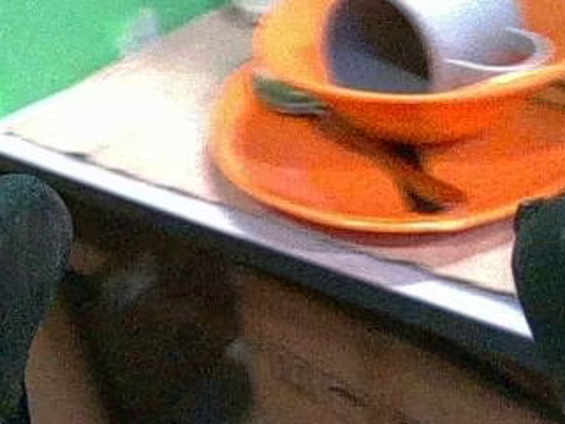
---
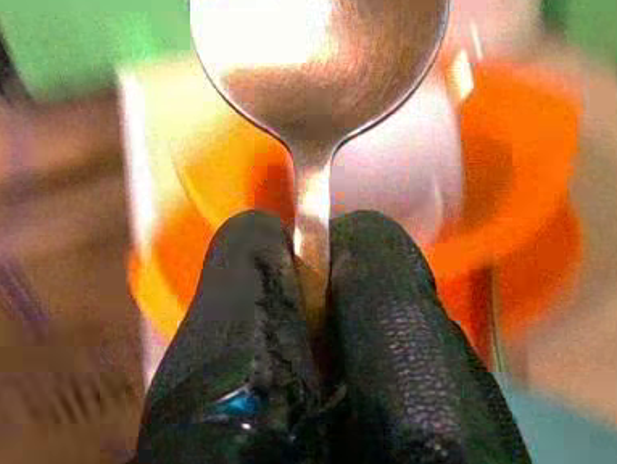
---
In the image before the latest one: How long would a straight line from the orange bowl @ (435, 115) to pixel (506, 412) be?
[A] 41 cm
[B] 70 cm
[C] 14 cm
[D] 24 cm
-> D
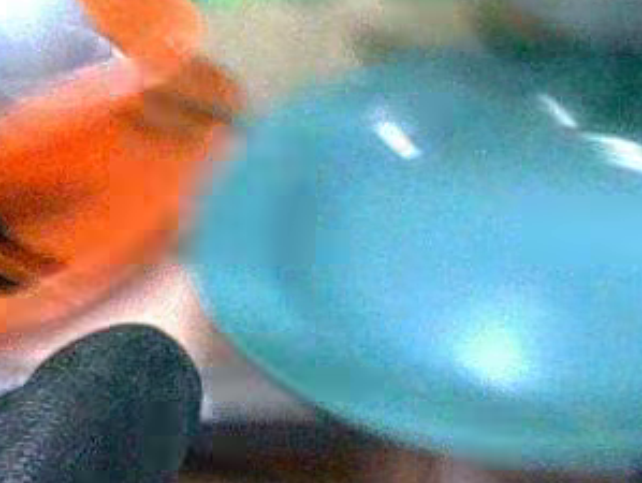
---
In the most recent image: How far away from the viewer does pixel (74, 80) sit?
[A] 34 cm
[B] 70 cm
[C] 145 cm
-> A
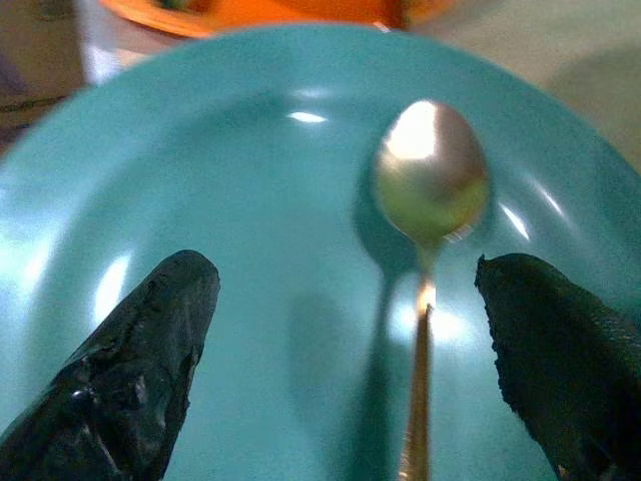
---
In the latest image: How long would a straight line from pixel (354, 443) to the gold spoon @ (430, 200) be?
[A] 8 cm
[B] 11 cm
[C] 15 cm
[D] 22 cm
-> A
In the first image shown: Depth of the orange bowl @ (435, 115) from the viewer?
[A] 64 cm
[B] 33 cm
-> B
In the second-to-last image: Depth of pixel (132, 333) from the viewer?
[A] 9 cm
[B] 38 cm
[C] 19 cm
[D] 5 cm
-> A
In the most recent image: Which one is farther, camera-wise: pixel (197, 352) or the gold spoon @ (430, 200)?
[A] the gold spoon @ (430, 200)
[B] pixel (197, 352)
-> A
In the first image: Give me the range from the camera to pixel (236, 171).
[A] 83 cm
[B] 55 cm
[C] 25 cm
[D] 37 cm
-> D
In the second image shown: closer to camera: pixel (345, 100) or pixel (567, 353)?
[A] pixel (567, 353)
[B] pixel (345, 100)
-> B
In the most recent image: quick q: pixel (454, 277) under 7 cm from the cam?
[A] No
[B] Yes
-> A
